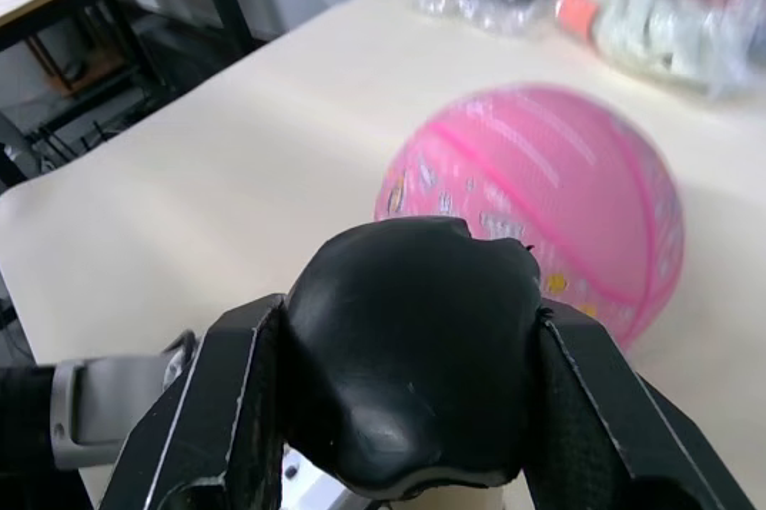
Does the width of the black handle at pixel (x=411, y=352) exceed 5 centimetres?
nope
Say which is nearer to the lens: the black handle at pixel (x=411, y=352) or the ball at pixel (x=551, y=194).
the black handle
